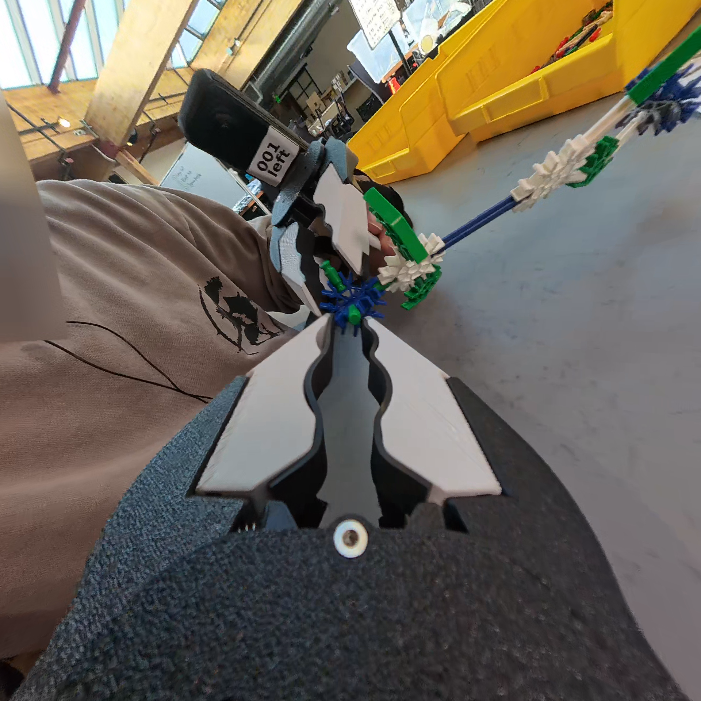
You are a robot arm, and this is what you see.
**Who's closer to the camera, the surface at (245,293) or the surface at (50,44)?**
the surface at (245,293)

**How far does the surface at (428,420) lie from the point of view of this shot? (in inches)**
3.2 inches

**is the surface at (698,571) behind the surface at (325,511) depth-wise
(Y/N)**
N

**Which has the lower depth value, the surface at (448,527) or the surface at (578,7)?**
the surface at (448,527)

